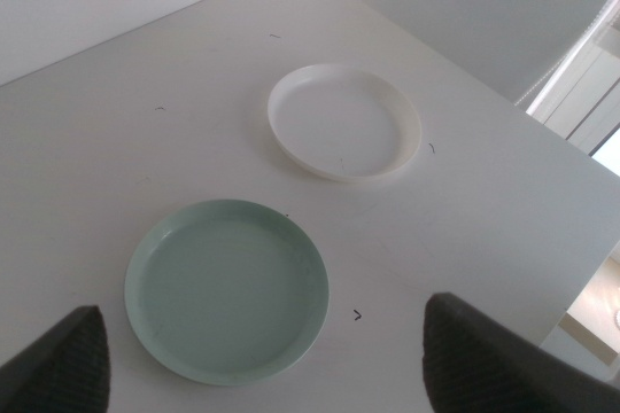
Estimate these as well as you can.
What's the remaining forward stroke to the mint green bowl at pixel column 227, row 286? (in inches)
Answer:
About 14.0 inches, forward only.
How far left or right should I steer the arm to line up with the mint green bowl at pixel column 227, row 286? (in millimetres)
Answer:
That's 28 millimetres to the left.
